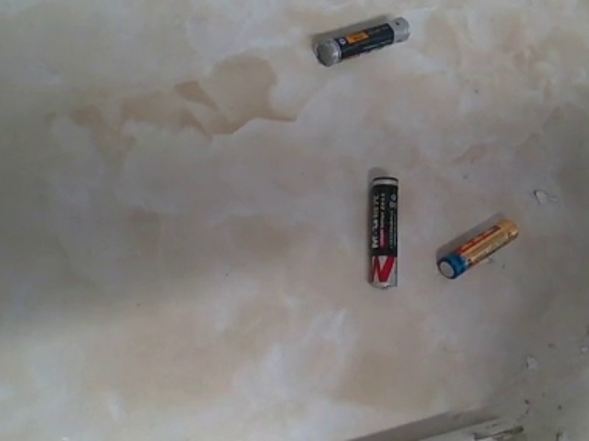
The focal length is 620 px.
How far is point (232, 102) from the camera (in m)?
0.218
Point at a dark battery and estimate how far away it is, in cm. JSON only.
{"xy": [382, 186], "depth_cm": 23.8}
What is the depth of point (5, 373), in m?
0.174
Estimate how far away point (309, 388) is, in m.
0.221
